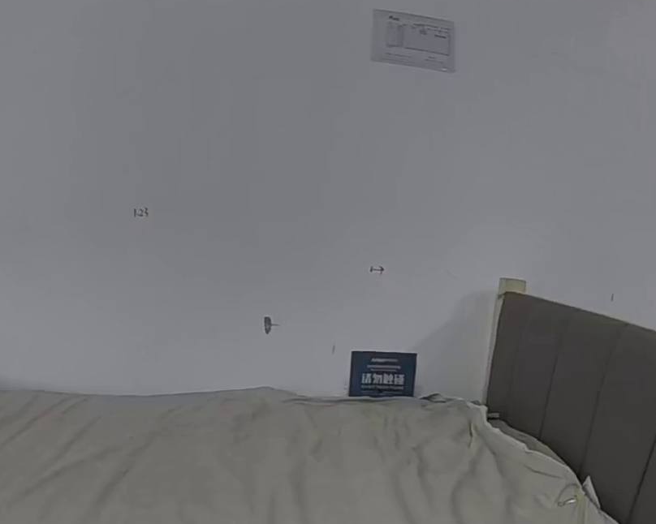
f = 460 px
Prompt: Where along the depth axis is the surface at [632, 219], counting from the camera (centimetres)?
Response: 123.8 cm.

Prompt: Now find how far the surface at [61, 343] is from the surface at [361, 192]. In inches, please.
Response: 35.3 in.

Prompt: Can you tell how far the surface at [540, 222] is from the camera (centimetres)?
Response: 121.6 cm.

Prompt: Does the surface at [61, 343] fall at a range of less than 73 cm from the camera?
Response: No.

